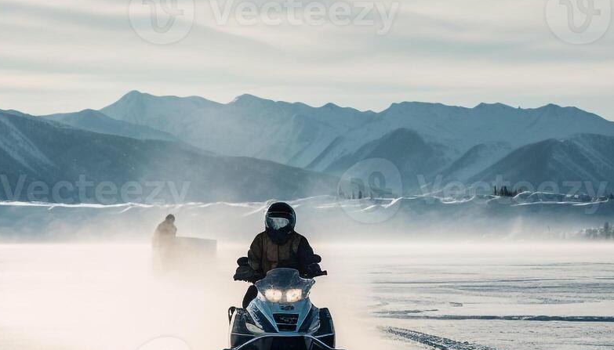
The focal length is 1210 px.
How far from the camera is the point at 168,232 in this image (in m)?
32.8

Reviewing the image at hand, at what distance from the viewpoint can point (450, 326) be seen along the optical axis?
801 inches

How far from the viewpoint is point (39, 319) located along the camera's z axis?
2243 cm

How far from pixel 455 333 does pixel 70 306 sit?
400 inches

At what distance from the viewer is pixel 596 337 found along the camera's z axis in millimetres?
18130

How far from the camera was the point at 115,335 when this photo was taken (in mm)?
18829

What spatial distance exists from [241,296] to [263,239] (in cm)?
1531

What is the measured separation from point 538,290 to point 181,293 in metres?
9.44

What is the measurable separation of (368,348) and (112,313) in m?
8.04

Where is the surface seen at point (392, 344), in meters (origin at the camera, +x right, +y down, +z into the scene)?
(1.24, 2.46, 17.47)

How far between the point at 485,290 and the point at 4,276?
61.3 feet

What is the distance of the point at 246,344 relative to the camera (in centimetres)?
1283

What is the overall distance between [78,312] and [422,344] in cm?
921

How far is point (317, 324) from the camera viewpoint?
13.1 metres

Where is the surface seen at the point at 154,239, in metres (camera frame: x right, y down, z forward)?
(-4.15, 1.76, 32.98)

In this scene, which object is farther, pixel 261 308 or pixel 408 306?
pixel 408 306

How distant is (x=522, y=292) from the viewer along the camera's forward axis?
30.8m

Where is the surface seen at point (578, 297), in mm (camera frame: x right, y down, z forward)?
(6477, 2923, 28752)

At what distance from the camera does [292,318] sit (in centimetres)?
1291
